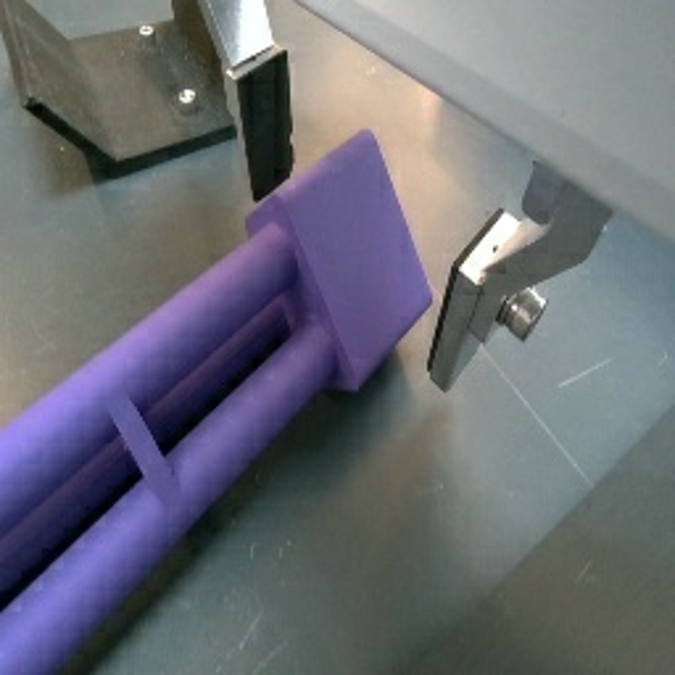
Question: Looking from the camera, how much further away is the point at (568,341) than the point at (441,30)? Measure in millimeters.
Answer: 102 mm.

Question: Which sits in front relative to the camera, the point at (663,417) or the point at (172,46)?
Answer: The point at (663,417).

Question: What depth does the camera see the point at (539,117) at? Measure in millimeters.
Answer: 64 mm.

